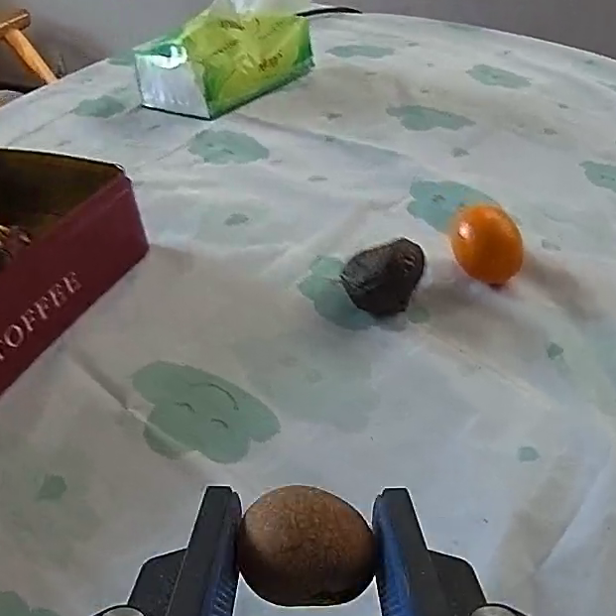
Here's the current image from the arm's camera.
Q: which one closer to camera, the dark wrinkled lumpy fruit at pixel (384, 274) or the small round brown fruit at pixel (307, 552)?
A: The small round brown fruit.
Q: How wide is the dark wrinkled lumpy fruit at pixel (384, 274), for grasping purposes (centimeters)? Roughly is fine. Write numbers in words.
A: Four centimetres.
